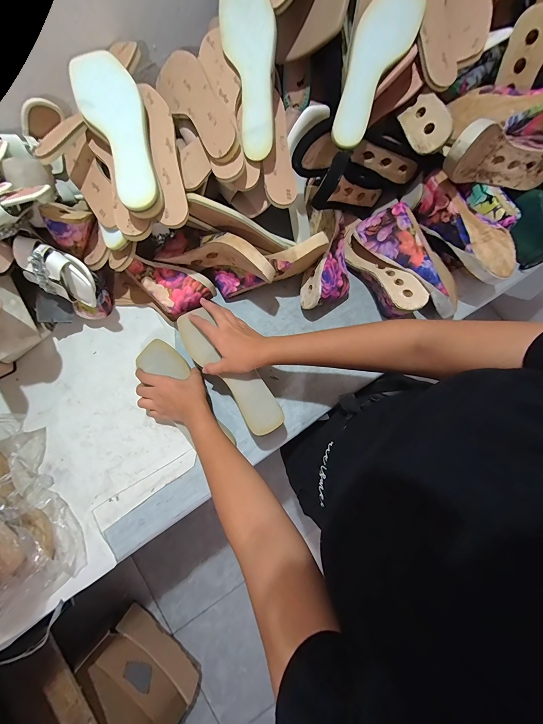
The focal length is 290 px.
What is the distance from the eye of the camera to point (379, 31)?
1.407 feet

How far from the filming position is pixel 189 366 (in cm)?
53.9

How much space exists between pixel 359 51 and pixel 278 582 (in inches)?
26.94

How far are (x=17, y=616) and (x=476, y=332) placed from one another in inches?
29.58

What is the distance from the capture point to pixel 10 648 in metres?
0.48

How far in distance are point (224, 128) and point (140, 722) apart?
189.8 cm

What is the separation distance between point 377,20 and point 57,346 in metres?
0.75

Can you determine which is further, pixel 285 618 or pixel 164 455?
pixel 164 455

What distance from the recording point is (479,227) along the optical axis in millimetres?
489

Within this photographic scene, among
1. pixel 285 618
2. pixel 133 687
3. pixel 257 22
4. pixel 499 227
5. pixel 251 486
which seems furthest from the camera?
pixel 133 687

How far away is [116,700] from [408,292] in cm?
173.4

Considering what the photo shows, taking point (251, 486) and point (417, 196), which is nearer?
point (251, 486)

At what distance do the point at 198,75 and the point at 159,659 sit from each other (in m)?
1.56

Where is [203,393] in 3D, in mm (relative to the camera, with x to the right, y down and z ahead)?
(-112, 51, 478)

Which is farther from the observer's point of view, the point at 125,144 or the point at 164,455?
the point at 164,455

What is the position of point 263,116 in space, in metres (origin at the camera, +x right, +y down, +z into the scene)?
(-0.012, -0.362, 0.429)

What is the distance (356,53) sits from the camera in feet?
1.41

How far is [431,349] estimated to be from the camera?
0.31m

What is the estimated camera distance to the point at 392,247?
1.701ft

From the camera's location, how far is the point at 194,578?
1228mm

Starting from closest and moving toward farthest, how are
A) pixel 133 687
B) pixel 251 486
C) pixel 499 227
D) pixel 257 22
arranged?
pixel 251 486, pixel 257 22, pixel 499 227, pixel 133 687

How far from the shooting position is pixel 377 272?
537 mm

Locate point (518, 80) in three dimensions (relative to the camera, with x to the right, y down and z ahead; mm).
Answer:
(409, -467, 483)
